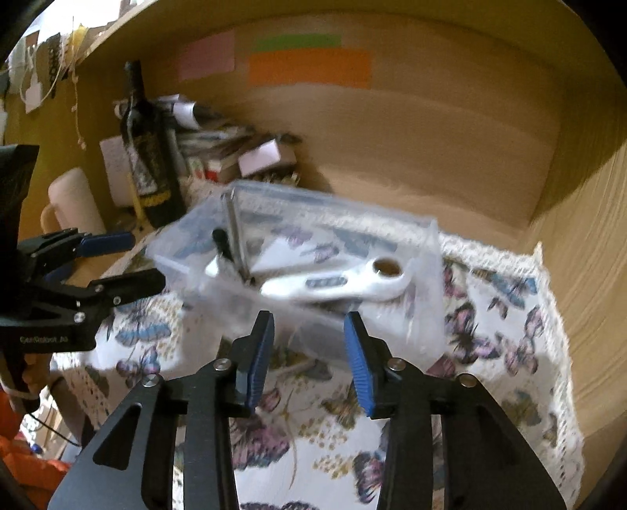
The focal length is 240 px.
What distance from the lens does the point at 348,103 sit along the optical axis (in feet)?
1.010

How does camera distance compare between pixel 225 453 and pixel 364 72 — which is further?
pixel 364 72

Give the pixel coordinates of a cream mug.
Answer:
[72,200]

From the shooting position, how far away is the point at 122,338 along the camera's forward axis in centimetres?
19.6

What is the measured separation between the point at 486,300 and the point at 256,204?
0.339 metres

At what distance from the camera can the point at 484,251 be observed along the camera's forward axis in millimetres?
286

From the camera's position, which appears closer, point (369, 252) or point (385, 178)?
point (369, 252)

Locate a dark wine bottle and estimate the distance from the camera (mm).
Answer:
[149, 156], 275 mm

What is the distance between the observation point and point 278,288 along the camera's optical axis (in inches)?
9.32

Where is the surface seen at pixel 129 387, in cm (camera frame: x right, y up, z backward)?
(-16.8, -11.9, -15.7)

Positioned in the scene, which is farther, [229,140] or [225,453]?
[229,140]

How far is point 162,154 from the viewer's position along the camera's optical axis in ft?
0.966

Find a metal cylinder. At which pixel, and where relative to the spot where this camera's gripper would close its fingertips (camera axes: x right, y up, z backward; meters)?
[234, 232], offset (-0.070, 0.063, -0.092)

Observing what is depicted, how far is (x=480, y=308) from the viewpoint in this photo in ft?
0.757

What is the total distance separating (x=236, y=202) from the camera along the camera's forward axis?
0.205 m

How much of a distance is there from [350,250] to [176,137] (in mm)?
315

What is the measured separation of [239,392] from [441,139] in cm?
38.2

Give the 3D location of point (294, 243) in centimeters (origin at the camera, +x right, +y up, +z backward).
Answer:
(-1.7, 2.2, -31.8)

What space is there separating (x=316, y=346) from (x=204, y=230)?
18.7cm

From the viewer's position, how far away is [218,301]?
0.634 feet

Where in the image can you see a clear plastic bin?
(423, 243)
